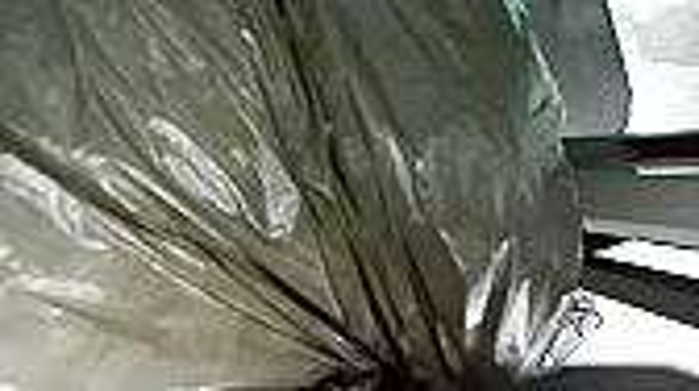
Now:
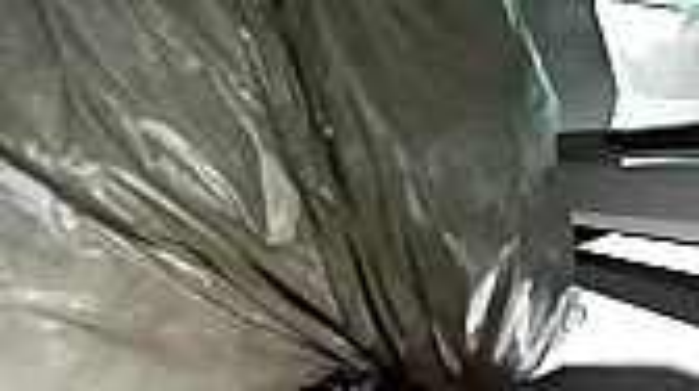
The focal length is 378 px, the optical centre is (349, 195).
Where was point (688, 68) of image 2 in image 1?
out of view
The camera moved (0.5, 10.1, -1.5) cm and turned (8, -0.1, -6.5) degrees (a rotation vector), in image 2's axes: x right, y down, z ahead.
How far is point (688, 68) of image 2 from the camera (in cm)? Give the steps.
Same point in image 1: out of view, so can't triangulate
Depth: about 98.6 cm
